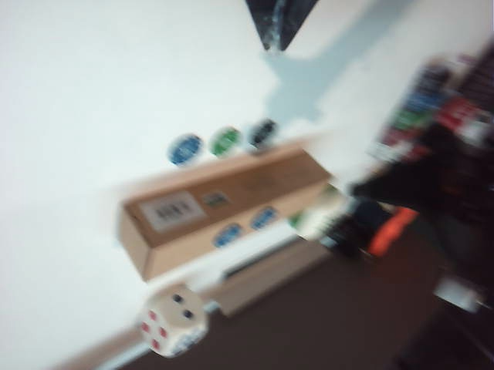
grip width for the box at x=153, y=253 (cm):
8
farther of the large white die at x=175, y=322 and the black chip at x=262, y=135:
large white die
